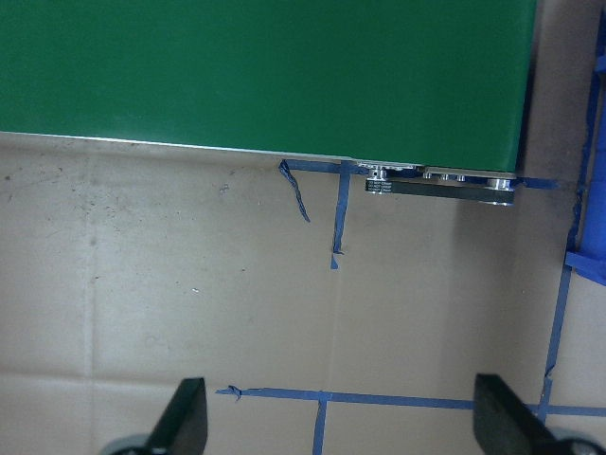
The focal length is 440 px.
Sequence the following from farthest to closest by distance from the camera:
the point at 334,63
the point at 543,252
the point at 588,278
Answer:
the point at 543,252 > the point at 588,278 > the point at 334,63

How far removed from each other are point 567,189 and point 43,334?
0.552m

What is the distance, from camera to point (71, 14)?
0.347m

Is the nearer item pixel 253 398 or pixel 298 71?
pixel 298 71

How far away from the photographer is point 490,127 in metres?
0.362

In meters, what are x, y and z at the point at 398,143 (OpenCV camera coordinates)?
(0.077, -0.069, 0.362)

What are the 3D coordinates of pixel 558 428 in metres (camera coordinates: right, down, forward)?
(0.275, 0.219, 0.475)

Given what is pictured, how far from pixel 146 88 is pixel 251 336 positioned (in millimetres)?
257

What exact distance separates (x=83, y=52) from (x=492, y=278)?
428 mm

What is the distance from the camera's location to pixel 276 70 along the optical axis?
35.5 cm

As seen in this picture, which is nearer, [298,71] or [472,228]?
[298,71]

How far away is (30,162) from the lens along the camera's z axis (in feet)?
1.401

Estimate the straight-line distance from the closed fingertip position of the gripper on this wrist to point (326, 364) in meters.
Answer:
0.312

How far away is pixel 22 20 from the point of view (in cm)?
34.7

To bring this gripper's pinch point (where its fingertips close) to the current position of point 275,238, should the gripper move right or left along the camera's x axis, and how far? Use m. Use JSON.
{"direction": "left", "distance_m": 0.042}

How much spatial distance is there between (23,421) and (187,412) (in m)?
0.459

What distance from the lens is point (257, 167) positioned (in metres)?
0.431

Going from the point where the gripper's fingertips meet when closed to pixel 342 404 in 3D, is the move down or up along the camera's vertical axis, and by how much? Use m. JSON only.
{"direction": "down", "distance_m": 0.130}

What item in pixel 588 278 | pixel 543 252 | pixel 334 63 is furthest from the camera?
pixel 543 252

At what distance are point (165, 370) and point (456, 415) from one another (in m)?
0.313

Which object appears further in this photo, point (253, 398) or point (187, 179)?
point (253, 398)

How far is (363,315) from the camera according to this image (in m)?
0.454

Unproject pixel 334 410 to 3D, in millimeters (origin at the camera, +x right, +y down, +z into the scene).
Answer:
(32, 195, 468)

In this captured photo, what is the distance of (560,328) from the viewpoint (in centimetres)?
46.0

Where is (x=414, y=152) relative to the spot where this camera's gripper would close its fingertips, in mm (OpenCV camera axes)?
(78, -120, 203)

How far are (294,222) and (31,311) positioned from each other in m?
0.284

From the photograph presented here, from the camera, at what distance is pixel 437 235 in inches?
17.47
